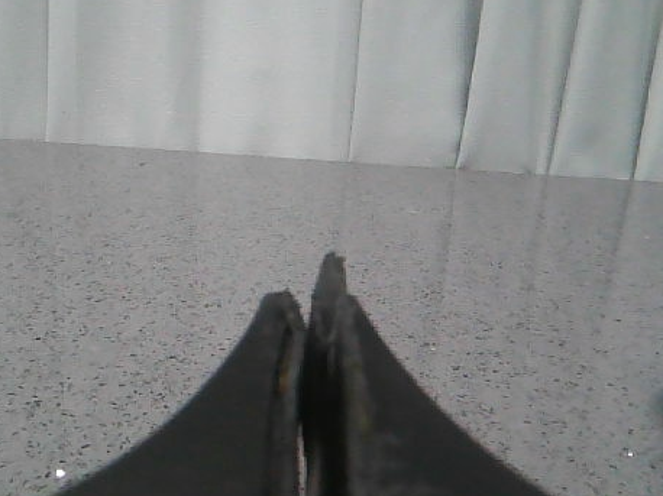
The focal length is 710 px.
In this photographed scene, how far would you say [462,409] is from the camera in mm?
327

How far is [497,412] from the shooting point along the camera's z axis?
0.33 meters

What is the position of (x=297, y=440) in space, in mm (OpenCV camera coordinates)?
(-4, 24, 92)

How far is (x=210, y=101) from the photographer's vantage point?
0.73 m

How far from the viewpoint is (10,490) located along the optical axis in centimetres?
25.5

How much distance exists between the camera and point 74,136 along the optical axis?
736mm

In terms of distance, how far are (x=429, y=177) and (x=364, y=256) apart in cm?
25.3

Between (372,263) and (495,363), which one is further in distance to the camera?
(372,263)

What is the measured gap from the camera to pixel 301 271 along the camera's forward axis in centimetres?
46.4

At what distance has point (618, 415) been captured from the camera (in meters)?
0.33

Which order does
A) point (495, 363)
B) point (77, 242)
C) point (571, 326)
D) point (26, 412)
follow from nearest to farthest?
point (26, 412) → point (495, 363) → point (571, 326) → point (77, 242)

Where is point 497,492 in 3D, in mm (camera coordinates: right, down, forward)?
(15, 22, 68)

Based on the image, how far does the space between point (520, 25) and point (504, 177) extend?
0.16 metres

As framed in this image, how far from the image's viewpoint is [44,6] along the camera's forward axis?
2.241ft

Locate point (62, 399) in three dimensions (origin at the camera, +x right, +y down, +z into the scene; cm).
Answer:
(-11.4, 6.4, 30.8)

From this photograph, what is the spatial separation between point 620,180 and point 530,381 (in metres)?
0.50

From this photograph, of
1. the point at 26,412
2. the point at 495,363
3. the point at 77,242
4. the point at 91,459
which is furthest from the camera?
the point at 77,242

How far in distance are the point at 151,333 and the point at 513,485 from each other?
0.32 m

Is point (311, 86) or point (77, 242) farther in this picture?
point (311, 86)

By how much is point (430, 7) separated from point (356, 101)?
120 mm

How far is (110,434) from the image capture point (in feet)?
0.95

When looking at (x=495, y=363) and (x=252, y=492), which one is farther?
(x=495, y=363)

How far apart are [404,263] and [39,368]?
0.25m
